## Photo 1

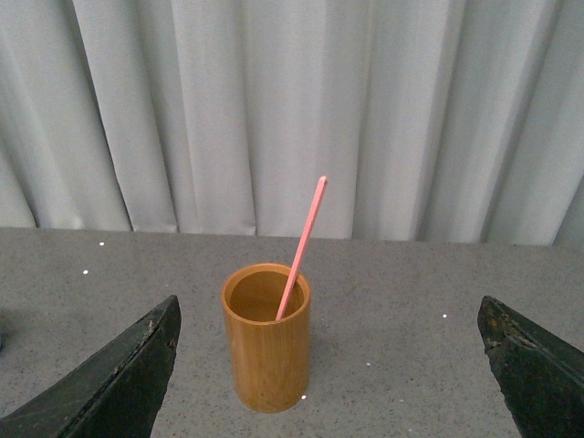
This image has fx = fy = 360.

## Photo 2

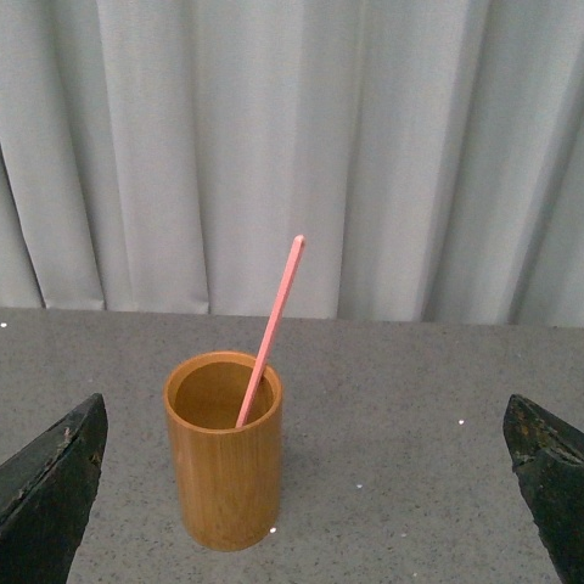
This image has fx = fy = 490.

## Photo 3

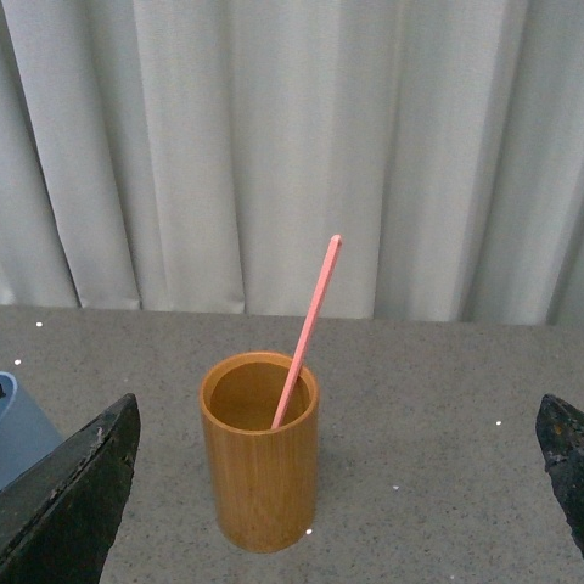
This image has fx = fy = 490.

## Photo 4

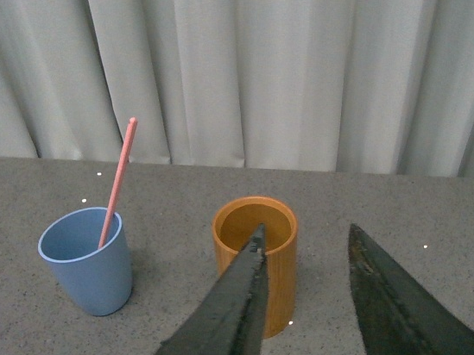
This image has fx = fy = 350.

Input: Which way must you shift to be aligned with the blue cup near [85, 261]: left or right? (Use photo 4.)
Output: Left for the blue cup near [85, 261].
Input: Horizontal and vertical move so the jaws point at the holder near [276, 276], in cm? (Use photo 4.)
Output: 0.4 cm to the left and 18.6 cm down.
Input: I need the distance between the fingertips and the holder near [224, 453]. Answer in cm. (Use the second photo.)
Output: About 22.1 cm straight-line.
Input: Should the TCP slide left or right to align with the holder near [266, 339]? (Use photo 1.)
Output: I'd say left.
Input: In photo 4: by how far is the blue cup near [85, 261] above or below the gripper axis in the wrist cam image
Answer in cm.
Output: Roughly 18.7 cm down.
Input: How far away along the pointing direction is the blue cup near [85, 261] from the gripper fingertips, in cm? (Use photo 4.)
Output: Around 15.9 cm to go.
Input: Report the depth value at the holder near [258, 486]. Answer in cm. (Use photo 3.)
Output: The depth is 32.0 cm.
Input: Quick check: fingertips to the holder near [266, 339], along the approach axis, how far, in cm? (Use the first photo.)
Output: Approximately 14.1 cm.
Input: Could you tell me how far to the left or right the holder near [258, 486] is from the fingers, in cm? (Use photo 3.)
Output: It comes to 2.8 cm to the left.
